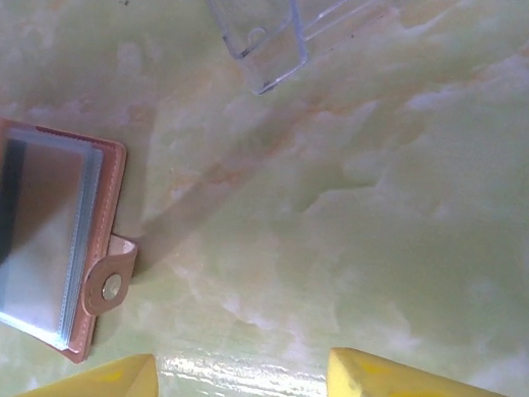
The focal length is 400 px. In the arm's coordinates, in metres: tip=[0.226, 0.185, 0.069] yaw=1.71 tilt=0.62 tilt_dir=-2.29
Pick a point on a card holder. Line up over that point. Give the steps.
Card holder: pixel (40, 253)
Going straight down, the gripper lands at: (307, 315)
Error right in the image ≈ -0.135 m
Error up in the image ≈ 0.022 m
Image right, in the arm's axes = (cos(yaw), sin(yaw)) = (cos(1.71), sin(1.71)) = (-0.139, 0.990)
Image up, in the arm's axes = (-sin(yaw), cos(yaw)) = (-0.990, -0.139)
Move = error right · image right + error up · image up = -0.135 · (-0.139, 0.990) + 0.022 · (-0.990, -0.139) = (-0.003, -0.137) m
New position = tip + move = (0.226, 0.185) + (-0.003, -0.137) = (0.223, 0.048) m
Distance to move = √((-0.003)² + (-0.137)²) = 0.137 m
Lined up before moving (within 0.02 m)? 0.137 ≥ 0.02, so no
